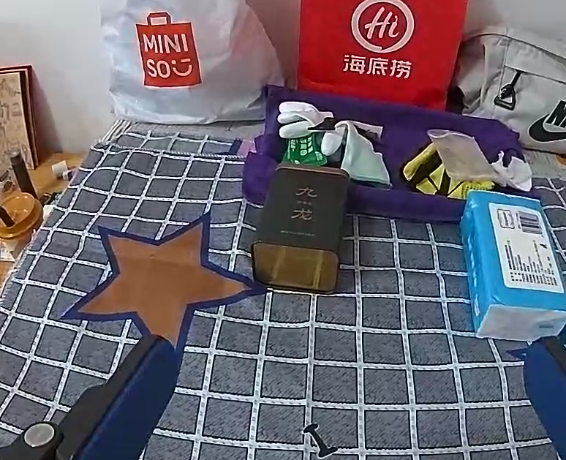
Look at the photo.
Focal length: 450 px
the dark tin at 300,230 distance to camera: 15.8 in
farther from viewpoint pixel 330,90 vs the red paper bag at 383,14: Pixel 330,90
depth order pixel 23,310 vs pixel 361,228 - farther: Pixel 361,228
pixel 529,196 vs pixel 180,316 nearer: Pixel 180,316
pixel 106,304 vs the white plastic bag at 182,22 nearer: Pixel 106,304
